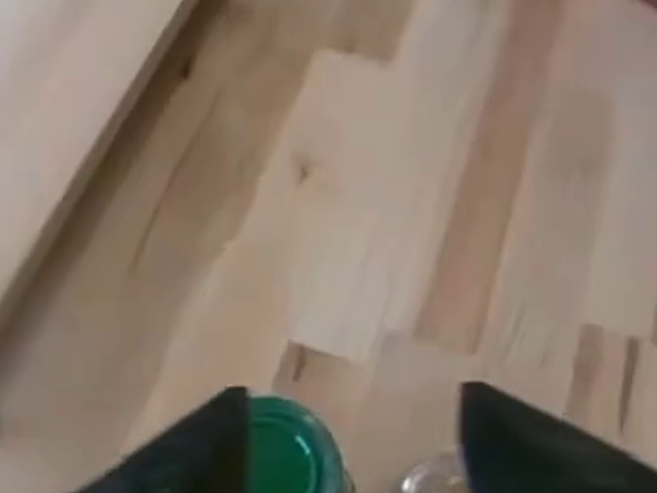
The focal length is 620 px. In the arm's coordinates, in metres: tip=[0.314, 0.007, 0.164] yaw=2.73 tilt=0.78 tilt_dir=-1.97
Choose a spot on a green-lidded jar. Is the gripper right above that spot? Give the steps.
Green-lidded jar: pixel (298, 480)
Going straight down, the gripper lands at: (333, 477)
Error right in the picture ≈ -0.010 m
Error up in the picture ≈ -0.001 m
Picture right, in the arm's axes = (cos(yaw), sin(yaw)) = (cos(2.73), sin(2.73)) = (-0.916, 0.400)
Picture up, in the arm's axes = (-sin(yaw), cos(yaw)) = (-0.400, -0.916)
Move = error right × picture right + error up × picture up = -0.010 × (-0.916, 0.400) + (-0.001) × (-0.400, -0.916) = (0.010, -0.003) m
New position = tip + move = (0.314, 0.007) + (0.010, -0.003) = (0.324, 0.004) m
Distance to move = √(0.010² + (-0.003)²) = 0.010 m
Lined up (within 0.02 m)? 0.010 < 0.02, so yes
